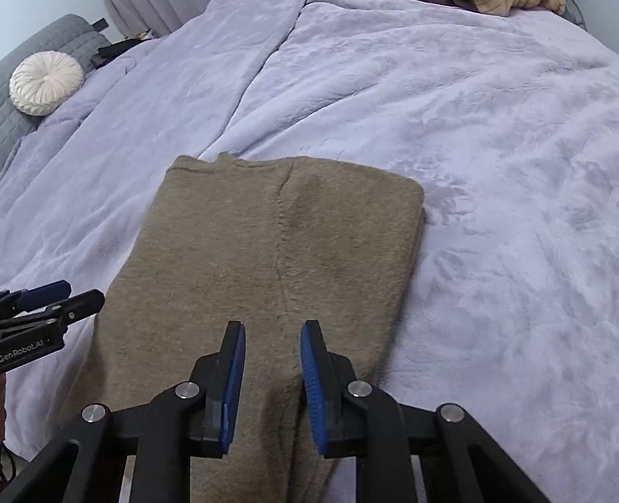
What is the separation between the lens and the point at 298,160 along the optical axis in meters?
0.263

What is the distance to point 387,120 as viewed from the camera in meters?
0.306

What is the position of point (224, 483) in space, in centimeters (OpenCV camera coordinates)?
(-3.8, 11.5, 11.7)

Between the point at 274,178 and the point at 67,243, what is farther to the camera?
the point at 67,243

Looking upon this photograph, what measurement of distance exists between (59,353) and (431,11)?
0.748 metres

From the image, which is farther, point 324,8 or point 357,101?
point 324,8

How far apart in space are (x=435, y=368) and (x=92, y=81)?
1498 mm

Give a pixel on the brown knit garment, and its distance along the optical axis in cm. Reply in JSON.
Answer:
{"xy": [259, 292], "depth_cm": 19.0}

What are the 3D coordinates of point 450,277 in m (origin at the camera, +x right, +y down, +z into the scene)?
(0.093, 0.016, 0.190)

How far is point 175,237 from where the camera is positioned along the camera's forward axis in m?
0.230

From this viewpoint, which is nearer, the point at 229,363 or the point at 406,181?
the point at 229,363

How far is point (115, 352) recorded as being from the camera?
177 mm

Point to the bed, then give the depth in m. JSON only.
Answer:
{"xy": [506, 191], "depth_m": 0.216}

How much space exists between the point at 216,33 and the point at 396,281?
883 mm

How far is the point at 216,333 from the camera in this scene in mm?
180

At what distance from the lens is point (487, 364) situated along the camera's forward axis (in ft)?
0.492

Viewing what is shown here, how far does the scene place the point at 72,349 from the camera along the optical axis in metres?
0.233

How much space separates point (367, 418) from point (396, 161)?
0.817 feet

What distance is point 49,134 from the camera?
28.75 inches
